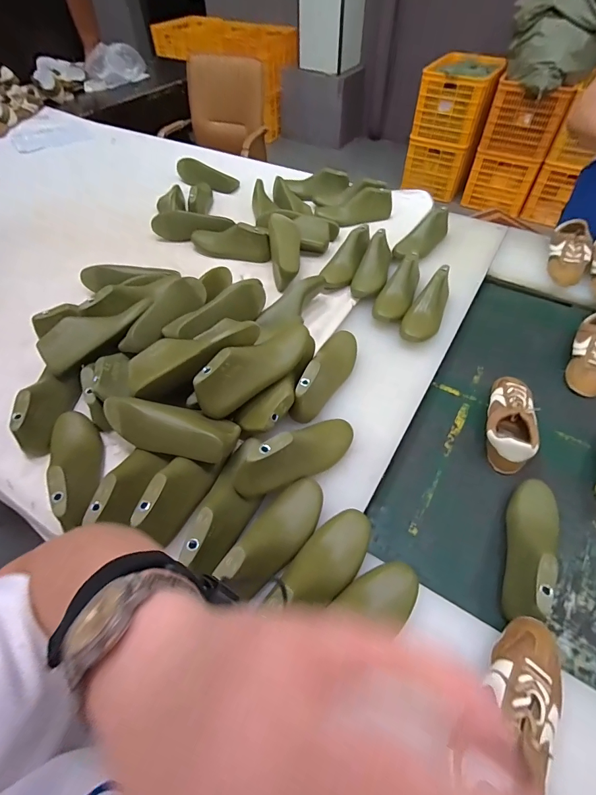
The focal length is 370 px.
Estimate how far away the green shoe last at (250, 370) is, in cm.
65.2
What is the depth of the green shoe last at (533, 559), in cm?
56.9
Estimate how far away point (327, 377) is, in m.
0.69
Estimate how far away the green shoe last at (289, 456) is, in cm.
61.3
